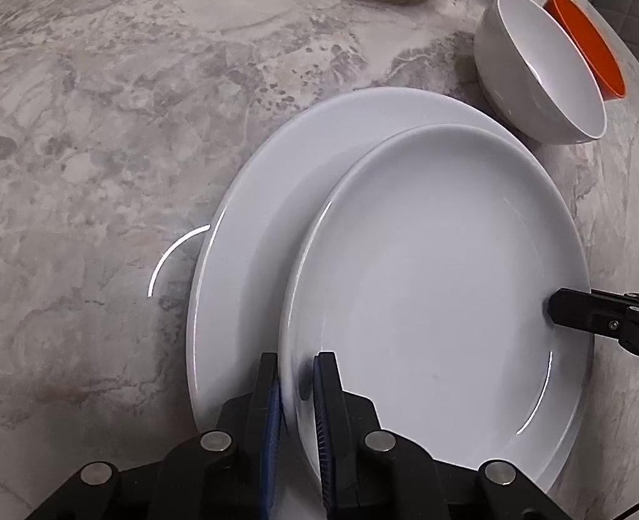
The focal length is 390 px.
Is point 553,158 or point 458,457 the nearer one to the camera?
point 458,457

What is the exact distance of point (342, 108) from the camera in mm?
143

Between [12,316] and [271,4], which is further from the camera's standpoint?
[271,4]

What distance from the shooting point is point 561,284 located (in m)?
0.18

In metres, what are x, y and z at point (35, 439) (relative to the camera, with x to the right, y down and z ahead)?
(-0.102, 0.065, 0.102)

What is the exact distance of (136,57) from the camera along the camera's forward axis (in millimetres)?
141

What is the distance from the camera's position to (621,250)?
10.65 inches

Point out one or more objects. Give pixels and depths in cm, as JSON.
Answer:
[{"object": "table", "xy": [27, 116], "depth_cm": 11.9}]

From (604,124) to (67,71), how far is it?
303 millimetres

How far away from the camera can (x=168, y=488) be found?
0.06 meters

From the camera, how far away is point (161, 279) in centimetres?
13.2

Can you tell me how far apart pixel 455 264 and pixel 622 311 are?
93 millimetres

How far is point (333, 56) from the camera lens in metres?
0.18

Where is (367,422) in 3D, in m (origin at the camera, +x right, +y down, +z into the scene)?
(0.012, 0.039, 0.087)

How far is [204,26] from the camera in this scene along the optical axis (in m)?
0.16

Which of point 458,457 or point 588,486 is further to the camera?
point 588,486

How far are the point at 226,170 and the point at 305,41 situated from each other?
0.279 feet

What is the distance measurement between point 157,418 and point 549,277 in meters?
0.20
